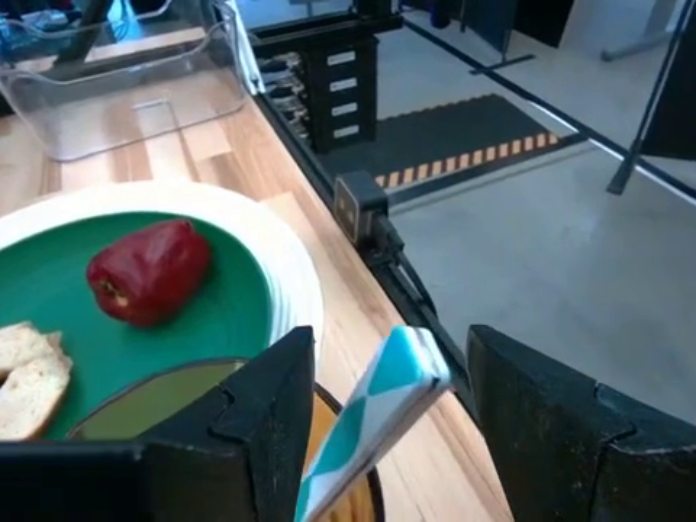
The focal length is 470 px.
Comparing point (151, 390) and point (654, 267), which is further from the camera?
point (654, 267)

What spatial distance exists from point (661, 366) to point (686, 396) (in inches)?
4.10

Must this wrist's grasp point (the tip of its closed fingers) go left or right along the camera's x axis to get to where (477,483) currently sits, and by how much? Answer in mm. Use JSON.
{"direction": "right", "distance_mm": 68}

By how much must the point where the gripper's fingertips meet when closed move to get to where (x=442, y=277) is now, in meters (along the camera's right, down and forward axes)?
(0.325, 0.039, 1.555)

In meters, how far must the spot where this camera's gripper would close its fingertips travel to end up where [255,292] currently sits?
0.23

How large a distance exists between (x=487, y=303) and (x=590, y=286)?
37.5 cm

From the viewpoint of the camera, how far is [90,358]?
1.068 feet

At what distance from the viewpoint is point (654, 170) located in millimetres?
2081

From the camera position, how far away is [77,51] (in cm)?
59.3

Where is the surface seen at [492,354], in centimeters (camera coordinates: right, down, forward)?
(2.8, 1.8, 9.0)

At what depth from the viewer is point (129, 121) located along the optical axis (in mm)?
536

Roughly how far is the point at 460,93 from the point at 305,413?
284.3 centimetres

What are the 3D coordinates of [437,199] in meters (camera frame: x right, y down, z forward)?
(0.374, -0.258, 1.976)

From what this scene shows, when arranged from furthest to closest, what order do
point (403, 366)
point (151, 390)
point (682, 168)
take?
point (682, 168) > point (151, 390) > point (403, 366)

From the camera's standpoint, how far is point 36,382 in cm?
29.5

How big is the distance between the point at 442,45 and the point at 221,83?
9.874ft

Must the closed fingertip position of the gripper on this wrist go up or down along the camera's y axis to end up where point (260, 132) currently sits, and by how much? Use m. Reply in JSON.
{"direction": "up", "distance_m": 0.173}

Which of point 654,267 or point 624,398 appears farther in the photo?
point 654,267

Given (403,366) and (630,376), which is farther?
(630,376)

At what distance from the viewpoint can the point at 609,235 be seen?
1794mm

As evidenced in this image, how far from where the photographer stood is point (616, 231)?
180.7 centimetres

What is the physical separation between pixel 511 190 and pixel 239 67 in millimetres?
1648

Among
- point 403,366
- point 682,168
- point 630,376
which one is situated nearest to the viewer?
point 403,366

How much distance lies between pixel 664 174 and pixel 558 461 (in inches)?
95.96

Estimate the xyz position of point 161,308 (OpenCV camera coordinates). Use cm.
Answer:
(-12.7, 3.2, 31.8)

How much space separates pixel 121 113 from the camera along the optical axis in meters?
0.53

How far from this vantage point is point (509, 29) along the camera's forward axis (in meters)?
2.95
